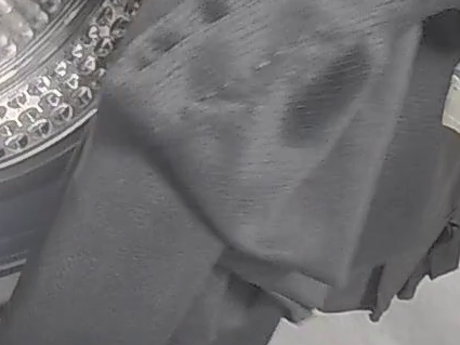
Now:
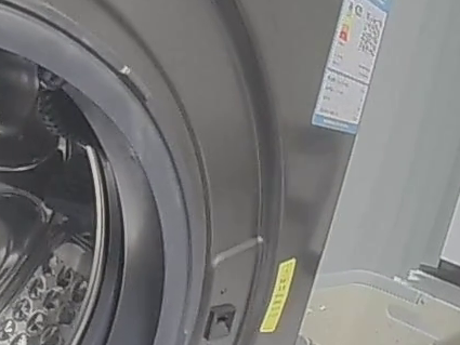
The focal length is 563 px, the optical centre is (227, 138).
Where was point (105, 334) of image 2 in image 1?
hidden
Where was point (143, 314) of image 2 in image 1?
hidden
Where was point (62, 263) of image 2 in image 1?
out of view
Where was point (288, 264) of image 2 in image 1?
out of view
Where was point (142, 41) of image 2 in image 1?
out of view
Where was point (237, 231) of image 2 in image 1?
out of view
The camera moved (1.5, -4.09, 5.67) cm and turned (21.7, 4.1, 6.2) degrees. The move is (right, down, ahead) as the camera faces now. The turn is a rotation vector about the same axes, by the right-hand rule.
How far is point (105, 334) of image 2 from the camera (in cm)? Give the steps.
Match in image 1: hidden, so can't triangulate
Depth ≈ 35.1 cm
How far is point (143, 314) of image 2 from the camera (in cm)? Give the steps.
Match in image 1: hidden, so can't triangulate
Depth ≈ 32.5 cm
